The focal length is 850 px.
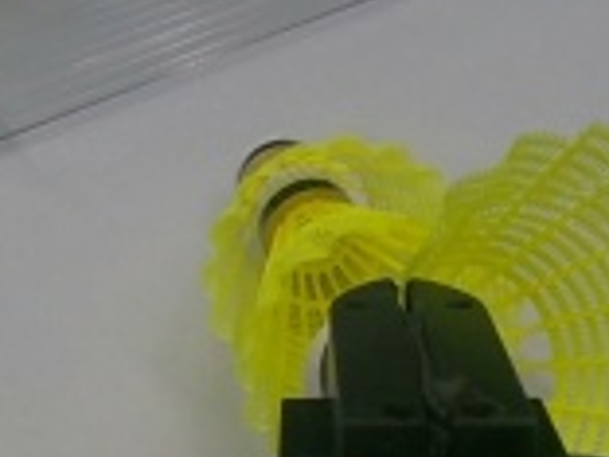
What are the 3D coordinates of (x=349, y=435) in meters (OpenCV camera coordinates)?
(0.004, 0.020, 0.082)

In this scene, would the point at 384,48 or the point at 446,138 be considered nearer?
the point at 446,138

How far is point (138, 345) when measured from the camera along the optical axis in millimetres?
228

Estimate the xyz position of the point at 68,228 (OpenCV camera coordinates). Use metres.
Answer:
(-0.073, 0.000, 0.268)

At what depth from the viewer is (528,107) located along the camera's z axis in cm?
30.4

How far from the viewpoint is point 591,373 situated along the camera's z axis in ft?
0.57

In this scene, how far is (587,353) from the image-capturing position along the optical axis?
175mm

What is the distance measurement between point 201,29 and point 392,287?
24.6 centimetres

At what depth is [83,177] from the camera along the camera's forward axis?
289 mm

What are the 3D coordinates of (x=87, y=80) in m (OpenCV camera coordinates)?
(-0.083, -0.056, 0.335)

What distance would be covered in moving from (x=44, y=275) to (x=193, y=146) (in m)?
0.07

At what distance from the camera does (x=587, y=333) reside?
6.93 inches

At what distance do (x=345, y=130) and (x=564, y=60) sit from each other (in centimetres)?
9.4

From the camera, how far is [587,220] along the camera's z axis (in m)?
0.18

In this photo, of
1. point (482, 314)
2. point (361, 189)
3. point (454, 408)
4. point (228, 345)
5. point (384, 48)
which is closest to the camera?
point (454, 408)

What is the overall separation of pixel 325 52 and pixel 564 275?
187mm

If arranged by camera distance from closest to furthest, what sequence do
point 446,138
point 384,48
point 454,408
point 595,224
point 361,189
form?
point 454,408
point 595,224
point 361,189
point 446,138
point 384,48

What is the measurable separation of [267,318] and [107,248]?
97mm

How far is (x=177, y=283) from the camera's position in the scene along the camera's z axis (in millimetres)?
246

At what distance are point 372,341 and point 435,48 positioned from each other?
25.3 centimetres

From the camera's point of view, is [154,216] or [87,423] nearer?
[87,423]

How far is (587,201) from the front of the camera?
176 millimetres

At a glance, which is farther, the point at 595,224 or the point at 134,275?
the point at 134,275
